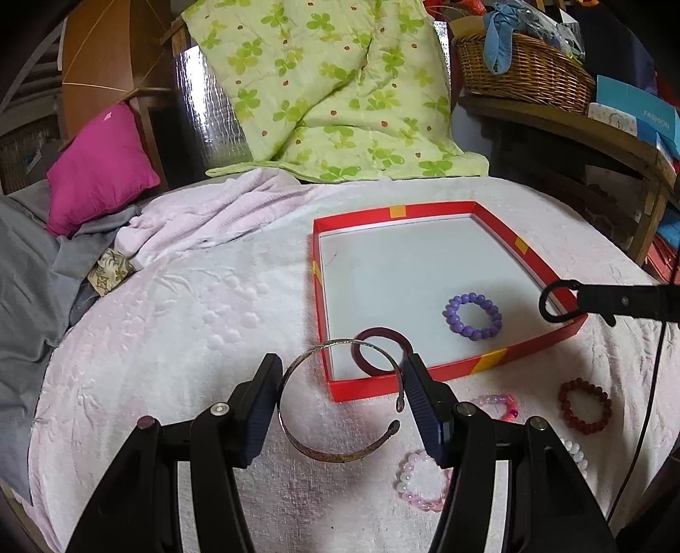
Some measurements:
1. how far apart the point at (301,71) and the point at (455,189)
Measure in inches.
24in
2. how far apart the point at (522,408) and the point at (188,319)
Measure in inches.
14in
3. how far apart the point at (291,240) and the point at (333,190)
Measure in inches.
9in
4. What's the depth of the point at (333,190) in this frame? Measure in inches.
22in
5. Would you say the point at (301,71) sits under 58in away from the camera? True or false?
true
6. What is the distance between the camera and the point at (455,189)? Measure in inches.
20in
